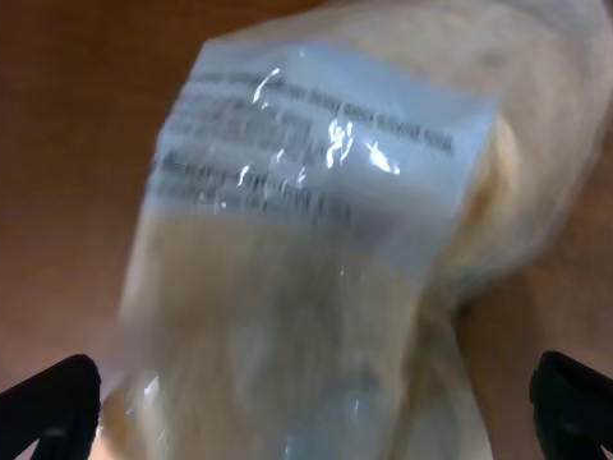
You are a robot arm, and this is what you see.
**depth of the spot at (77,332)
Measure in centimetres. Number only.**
16.9

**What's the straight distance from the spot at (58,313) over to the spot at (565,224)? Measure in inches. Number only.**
7.3

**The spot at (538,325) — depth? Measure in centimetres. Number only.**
11.1

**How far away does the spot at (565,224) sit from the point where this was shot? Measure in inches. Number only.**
4.3

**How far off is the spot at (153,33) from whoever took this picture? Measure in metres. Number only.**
0.152

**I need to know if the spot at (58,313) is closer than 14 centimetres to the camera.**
no

